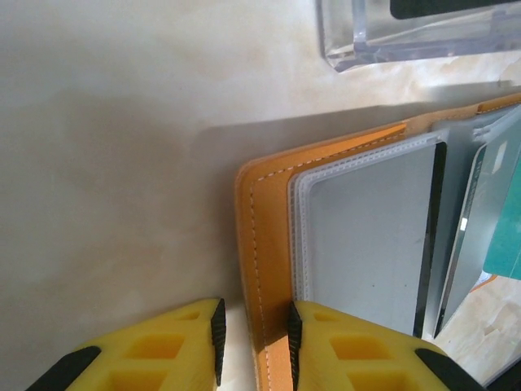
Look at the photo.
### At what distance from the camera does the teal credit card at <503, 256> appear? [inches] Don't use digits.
Six inches

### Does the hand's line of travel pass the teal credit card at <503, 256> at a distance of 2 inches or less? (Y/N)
N

